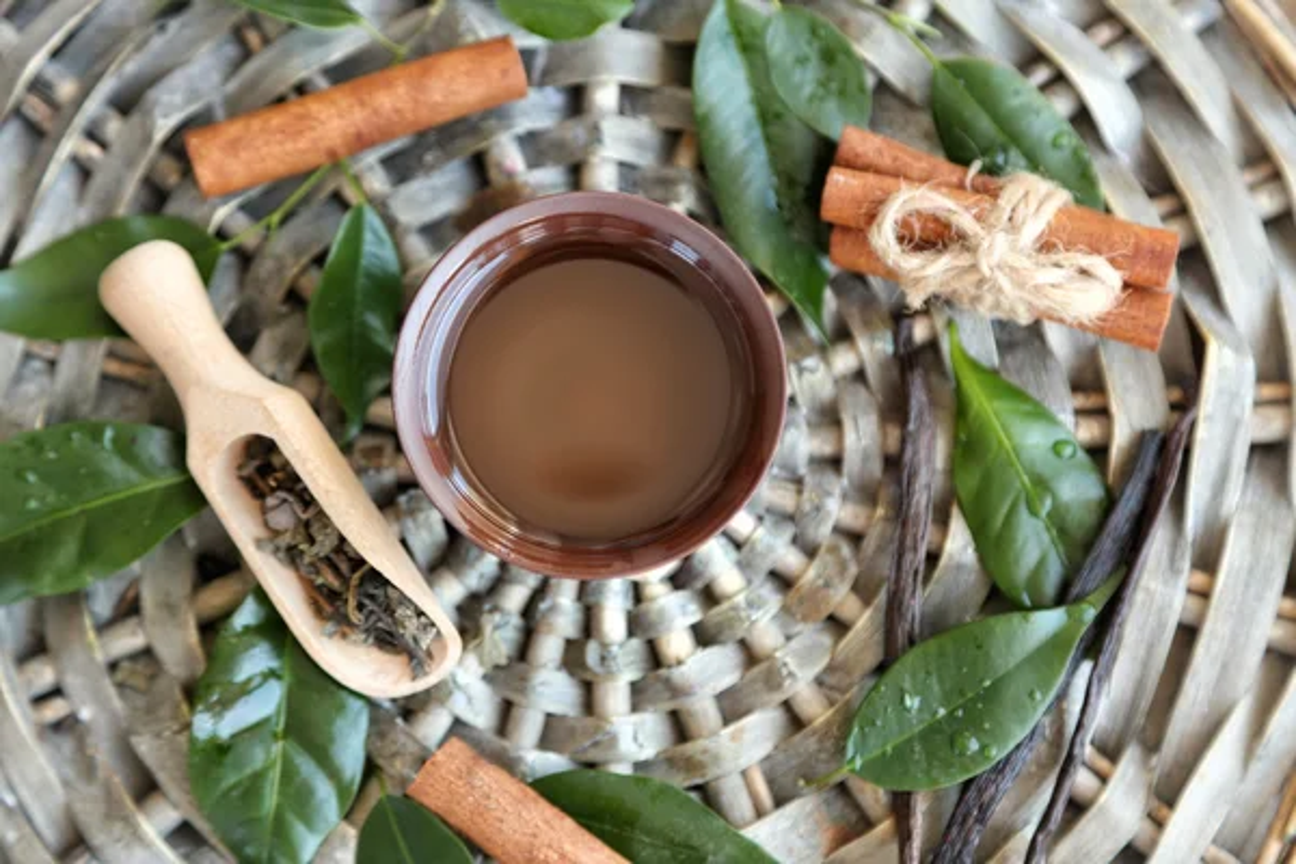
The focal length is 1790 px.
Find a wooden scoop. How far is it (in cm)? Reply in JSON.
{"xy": [290, 422], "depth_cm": 38.5}
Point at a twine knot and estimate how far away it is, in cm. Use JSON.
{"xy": [996, 255], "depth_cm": 38.2}
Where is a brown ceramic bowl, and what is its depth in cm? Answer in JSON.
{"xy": [489, 275], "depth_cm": 41.0}
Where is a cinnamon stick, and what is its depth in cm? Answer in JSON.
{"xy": [1068, 225], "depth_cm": 39.2}
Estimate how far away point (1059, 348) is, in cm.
41.0
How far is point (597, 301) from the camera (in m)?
0.417
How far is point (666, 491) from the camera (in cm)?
41.2
